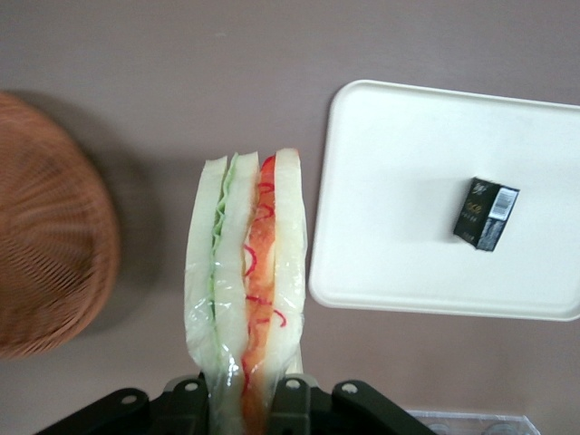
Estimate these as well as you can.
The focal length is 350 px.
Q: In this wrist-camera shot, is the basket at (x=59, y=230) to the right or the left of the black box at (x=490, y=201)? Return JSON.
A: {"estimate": "left"}
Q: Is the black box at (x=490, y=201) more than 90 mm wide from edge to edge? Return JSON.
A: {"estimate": false}
